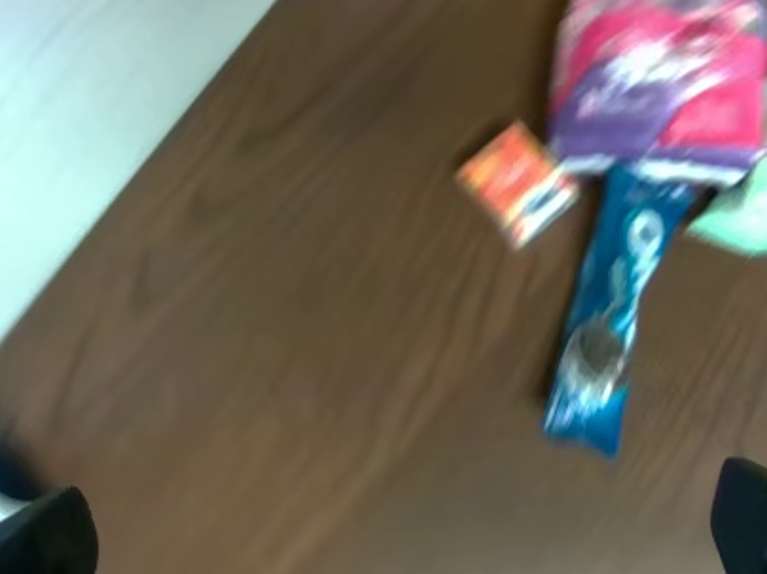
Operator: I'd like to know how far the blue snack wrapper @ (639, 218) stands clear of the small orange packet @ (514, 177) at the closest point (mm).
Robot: 18
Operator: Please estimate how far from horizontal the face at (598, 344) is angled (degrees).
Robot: 25
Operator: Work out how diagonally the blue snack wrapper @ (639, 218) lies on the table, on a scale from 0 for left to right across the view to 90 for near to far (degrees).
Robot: 70
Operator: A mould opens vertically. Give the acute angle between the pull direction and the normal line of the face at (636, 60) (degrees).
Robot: 4
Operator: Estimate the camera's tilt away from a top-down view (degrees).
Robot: 19
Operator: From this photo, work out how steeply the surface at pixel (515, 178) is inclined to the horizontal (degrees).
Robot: 6
